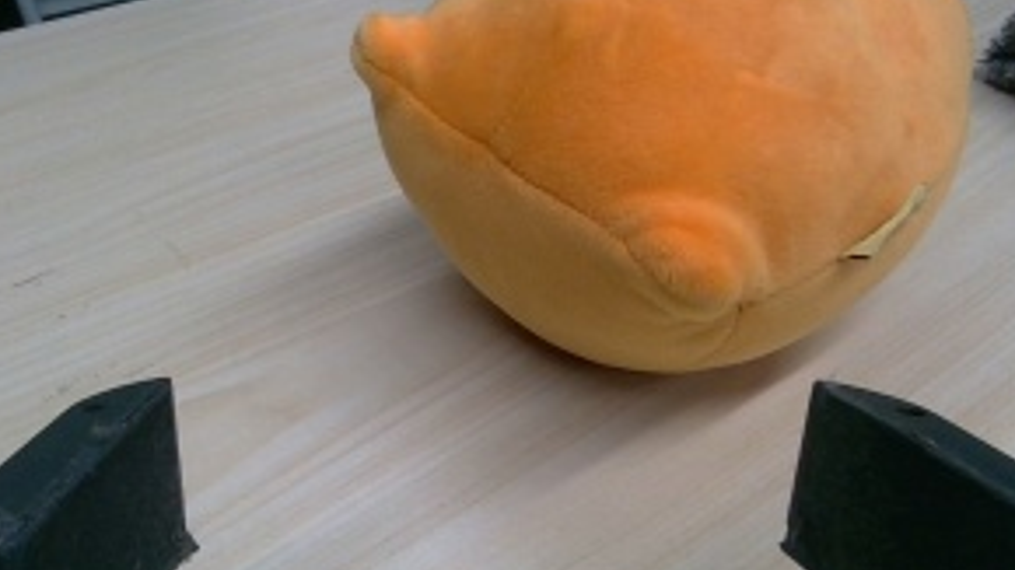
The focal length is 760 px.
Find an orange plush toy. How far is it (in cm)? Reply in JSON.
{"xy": [670, 113], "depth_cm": 14.3}
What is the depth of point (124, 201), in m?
0.28
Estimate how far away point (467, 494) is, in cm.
17.6
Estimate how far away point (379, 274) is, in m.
0.24
